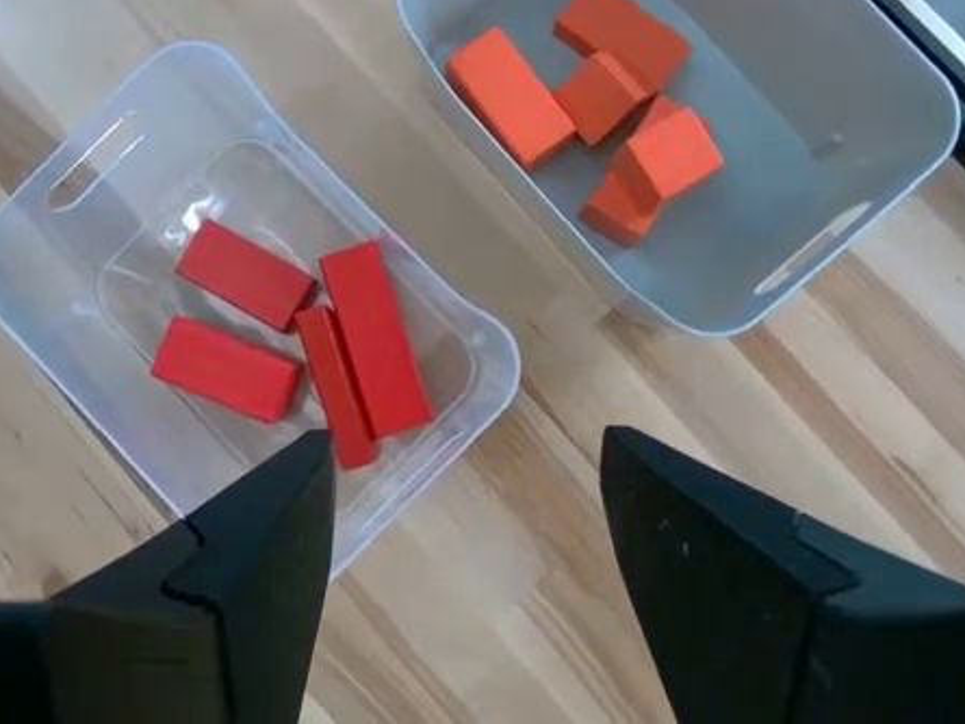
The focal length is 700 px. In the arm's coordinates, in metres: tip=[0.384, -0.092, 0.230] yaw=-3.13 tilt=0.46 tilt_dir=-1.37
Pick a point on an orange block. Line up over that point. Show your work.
Orange block: at (499, 87)
Where the gripper would land: (475, 417)
Error right in the picture ≈ 0.011 m
Error up in the picture ≈ 0.151 m
Picture right, in the arm's axes = (cos(yaw), sin(yaw)) = (cos(-3.13), sin(-3.13)) = (-1.000, -0.012)
Picture up, in the arm's axes = (-sin(yaw), cos(yaw)) = (0.012, -1.000)
Move = error right × picture right + error up × picture up = 0.011 × (-1.000, -0.012) + 0.151 × (0.012, -1.000) = (-0.009, -0.151) m
Target = tip + move = (0.384, -0.092) + (-0.009, -0.151) = (0.375, -0.243) m
Length of the move = √((-0.009)² + (-0.151)²) = 0.151 m
Lined up to begin with (within 0.02 m)? 0.151 ≥ 0.02, so no
